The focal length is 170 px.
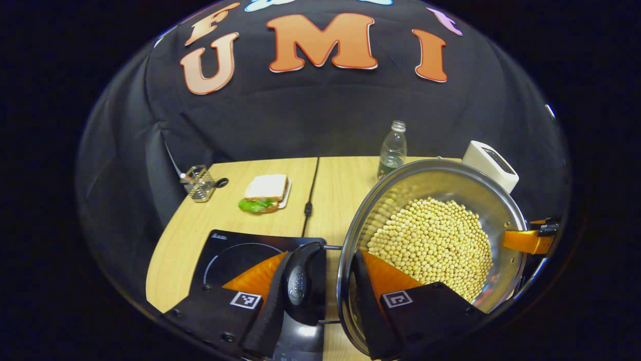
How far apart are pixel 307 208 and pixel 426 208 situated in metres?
0.262

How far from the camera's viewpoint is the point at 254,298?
6.2 centimetres

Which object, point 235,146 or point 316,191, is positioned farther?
point 235,146

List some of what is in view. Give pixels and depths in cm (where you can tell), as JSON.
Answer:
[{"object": "black cable", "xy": [310, 196]}, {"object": "black induction cooktop", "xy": [233, 258], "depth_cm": 24.3}, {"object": "wire holder", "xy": [199, 183]}, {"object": "steel pot", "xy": [403, 180], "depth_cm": 17.0}, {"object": "plate", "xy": [286, 193], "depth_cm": 44.7}]

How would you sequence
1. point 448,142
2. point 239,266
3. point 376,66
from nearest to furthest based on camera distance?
point 239,266 < point 376,66 < point 448,142

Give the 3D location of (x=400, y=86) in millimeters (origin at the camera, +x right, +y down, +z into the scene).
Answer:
(263, -351, 404)

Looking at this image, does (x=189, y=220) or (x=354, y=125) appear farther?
(x=354, y=125)

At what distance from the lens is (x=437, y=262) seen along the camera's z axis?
0.133m

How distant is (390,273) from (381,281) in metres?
0.012

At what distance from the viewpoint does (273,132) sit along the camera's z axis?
1.906 ft

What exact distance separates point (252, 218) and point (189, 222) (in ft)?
0.742

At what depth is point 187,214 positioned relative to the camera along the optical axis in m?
0.389

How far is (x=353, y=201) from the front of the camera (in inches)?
16.76

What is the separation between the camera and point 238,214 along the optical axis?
0.397m

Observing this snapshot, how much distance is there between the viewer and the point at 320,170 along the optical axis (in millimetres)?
552

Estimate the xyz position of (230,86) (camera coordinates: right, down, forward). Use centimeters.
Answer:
(-32.1, -38.0, 42.4)

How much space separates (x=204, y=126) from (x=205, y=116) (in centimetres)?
6.0

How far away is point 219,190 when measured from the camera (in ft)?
1.605
